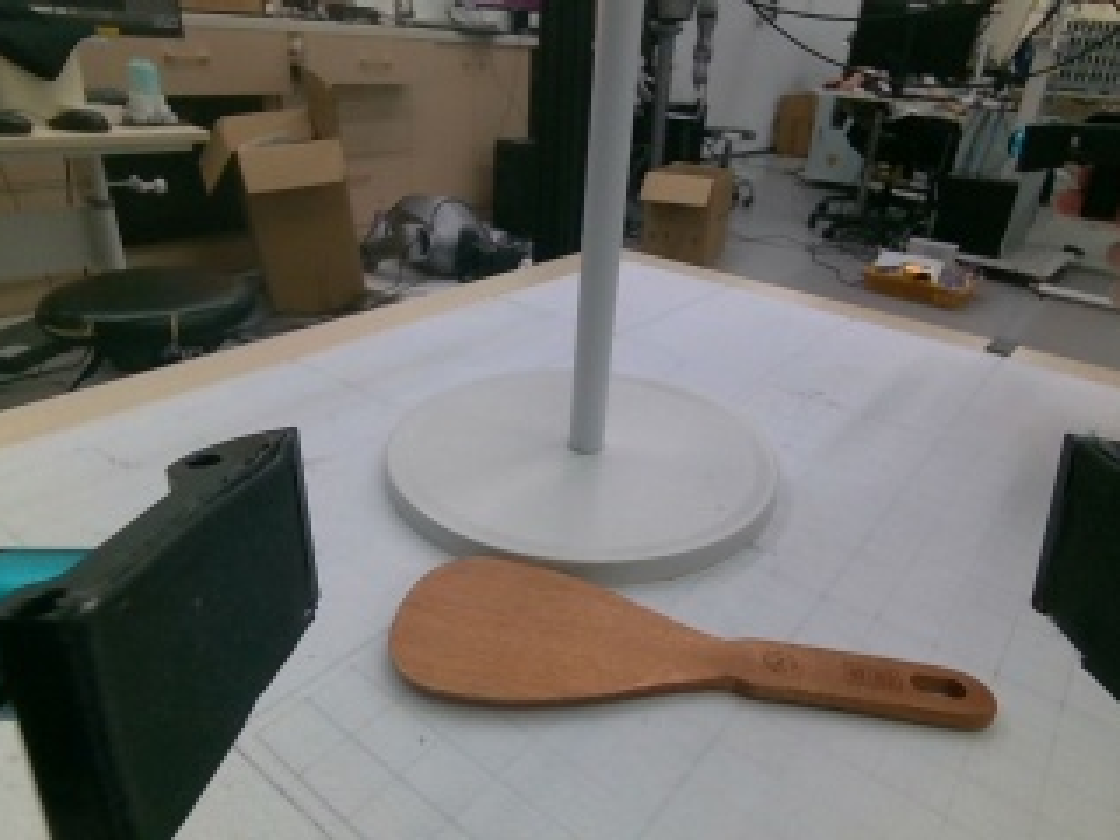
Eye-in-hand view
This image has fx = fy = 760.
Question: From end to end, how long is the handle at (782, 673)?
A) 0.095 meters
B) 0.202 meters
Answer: A

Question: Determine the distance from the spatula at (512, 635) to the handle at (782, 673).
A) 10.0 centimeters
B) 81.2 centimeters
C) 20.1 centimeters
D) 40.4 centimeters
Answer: A

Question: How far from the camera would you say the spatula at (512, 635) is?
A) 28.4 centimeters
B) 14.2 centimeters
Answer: A

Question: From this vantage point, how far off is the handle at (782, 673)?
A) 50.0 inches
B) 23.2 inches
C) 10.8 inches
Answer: C

